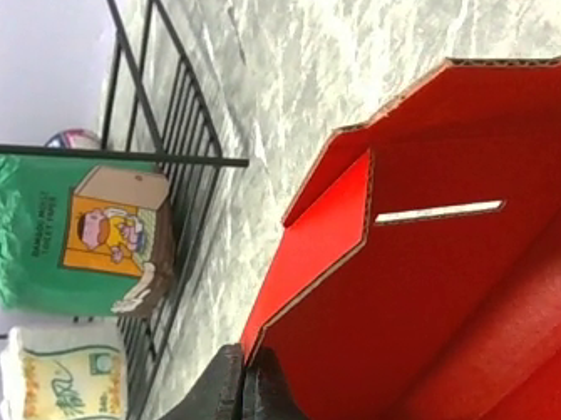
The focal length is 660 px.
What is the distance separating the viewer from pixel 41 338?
1.838 feet

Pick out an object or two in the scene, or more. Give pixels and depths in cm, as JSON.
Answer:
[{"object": "red card", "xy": [509, 220], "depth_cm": 15.3}]

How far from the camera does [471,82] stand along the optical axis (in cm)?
9.8

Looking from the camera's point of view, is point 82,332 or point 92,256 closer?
point 92,256

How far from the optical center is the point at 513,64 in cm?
9.6

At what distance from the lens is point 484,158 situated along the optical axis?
128mm

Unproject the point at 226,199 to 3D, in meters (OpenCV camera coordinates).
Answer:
(-0.033, -0.006, 0.408)

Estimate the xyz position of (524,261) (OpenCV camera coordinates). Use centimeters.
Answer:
(6.4, 1.4, 17.4)

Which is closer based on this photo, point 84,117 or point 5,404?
point 5,404

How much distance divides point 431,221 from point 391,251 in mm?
10

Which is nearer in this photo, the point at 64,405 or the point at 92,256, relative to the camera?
the point at 92,256

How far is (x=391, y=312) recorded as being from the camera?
0.526 feet

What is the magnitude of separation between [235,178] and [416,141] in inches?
11.30

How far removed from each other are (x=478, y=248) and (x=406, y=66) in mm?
113

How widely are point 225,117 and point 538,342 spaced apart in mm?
273

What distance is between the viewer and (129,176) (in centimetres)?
44.8

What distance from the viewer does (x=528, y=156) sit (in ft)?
0.438

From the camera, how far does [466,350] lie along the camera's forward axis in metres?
0.191
